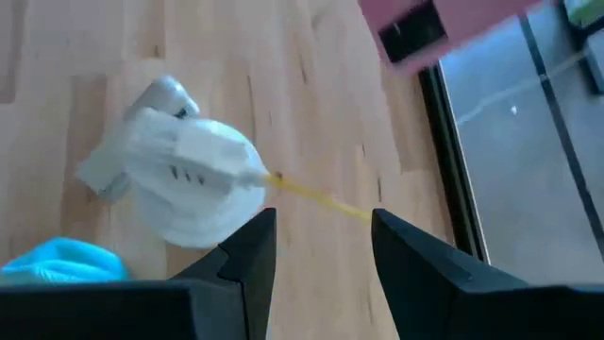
- Side offset from my fingertips to the thin yellow straw seen at 363,213? Roughly is fine.
- The lateral move that lines the hand up with the thin yellow straw seen at 363,213 is 59 mm right.
- How far is the thin yellow straw seen at 363,213 in front of your fingers, counting only the direction they point? Roughly is fine.
- Depth-wise, along the approach, the thin yellow straw seen at 363,213 lies in front of the fingers by 212 mm.
